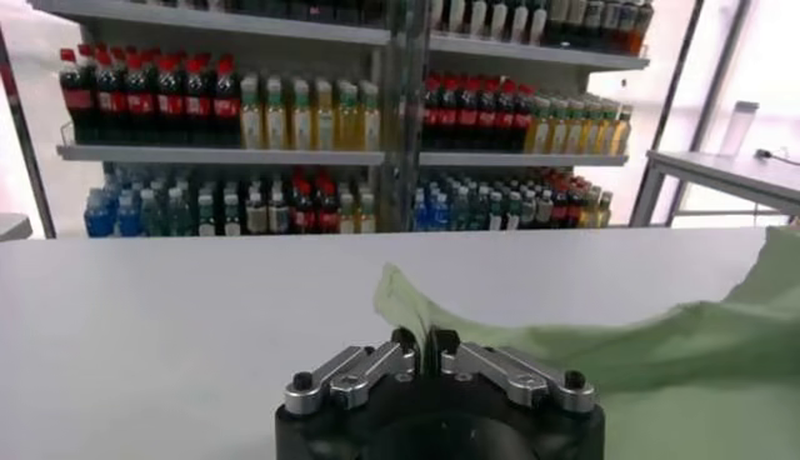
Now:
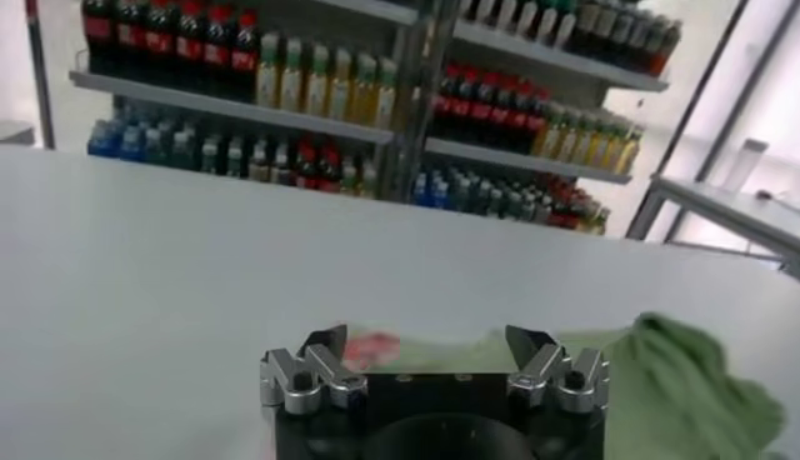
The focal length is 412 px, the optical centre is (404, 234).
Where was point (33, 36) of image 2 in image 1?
[16, 116]
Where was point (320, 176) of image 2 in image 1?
[318, 208]
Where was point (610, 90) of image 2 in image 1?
[592, 75]
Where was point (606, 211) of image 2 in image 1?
[608, 195]
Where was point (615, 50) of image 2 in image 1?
[591, 36]
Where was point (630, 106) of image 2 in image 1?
[614, 88]
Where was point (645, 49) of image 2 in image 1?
[620, 29]
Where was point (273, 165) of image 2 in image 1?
[270, 205]
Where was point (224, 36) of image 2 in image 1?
[203, 87]
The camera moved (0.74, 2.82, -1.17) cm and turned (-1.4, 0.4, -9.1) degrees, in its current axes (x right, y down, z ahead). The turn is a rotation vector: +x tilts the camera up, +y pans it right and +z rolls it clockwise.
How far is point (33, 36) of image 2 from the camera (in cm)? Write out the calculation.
Match in image 1: (16, 116)
Lens distortion: small
With the camera's turn undone = (16, 116) rotated by (1.4, -0.4, 9.1) degrees = (32, 43)
Parallax in y = 43 - 36 = 7 px, too small to triangulate
Estimated depth ≈ 94.2 cm
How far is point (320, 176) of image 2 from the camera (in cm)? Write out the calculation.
Match in image 1: (318, 208)
Lens distortion: small
With the camera's turn undone = (318, 208) rotated by (1.4, -0.4, 9.1) degrees = (321, 184)
Parallax in y = 184 - 176 = 8 px, too small to triangulate
Estimated depth ≈ 135.0 cm
